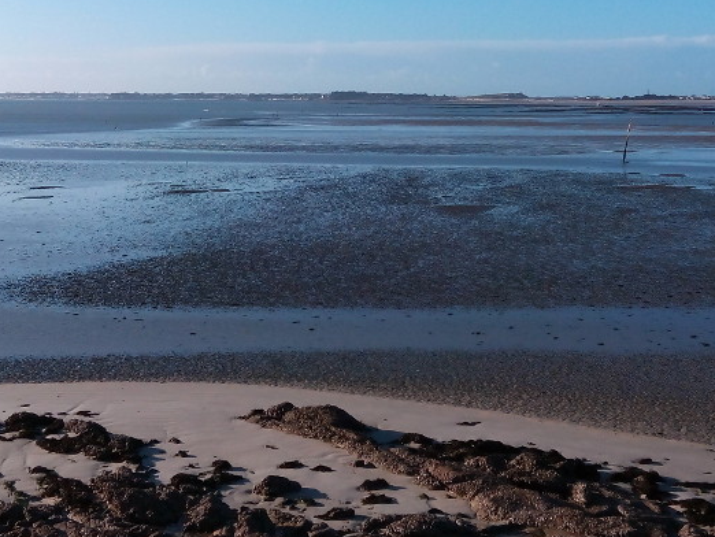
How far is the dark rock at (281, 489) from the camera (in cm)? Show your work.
Edges: (252, 488), (303, 488)
Real size ~ 33.4 cm
Size in pixels = 303 - 252 = 51 px
Focal length ~ 1030 px
Depth = focal length * real size / size in pixels = 1030 * 33.4 / 51 = 674.5 cm
